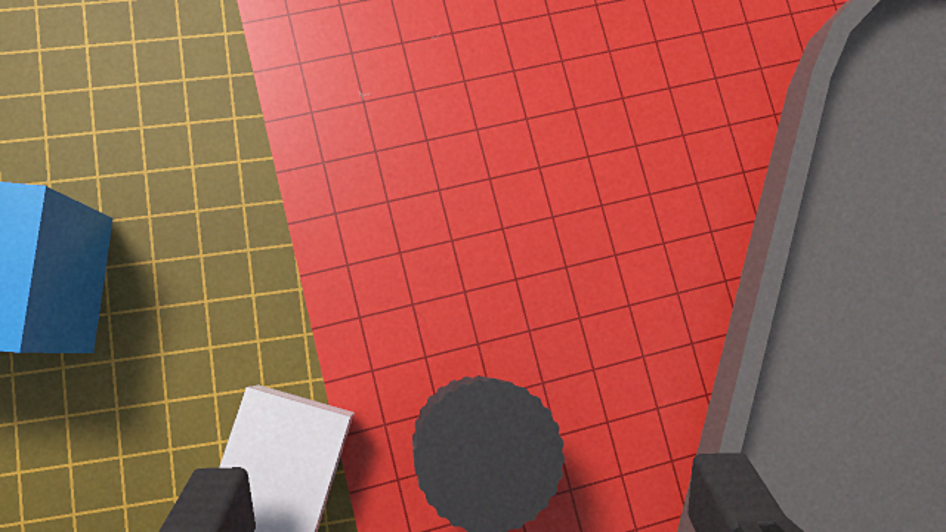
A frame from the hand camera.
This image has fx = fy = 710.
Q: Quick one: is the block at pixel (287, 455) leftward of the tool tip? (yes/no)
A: Yes.
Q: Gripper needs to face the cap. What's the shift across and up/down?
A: Right by 0.3 cm; up by 0.4 cm.
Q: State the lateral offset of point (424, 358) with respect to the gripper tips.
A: Left by 1.0 cm.
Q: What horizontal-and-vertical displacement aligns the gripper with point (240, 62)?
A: Left by 5.1 cm; up by 6.9 cm.
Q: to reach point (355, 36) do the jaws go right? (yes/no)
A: No.
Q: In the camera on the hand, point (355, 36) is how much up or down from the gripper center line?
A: Up by 7.5 cm.
